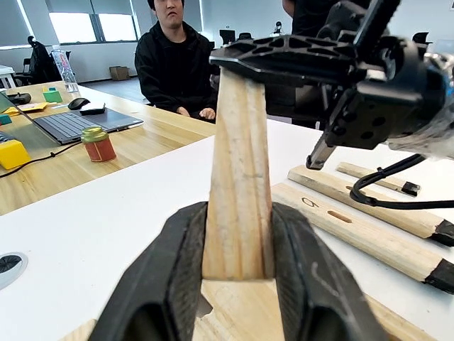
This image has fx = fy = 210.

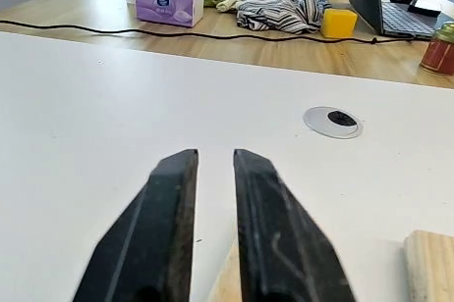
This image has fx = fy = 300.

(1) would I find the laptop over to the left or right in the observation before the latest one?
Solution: left
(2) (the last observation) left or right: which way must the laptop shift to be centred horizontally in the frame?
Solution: left
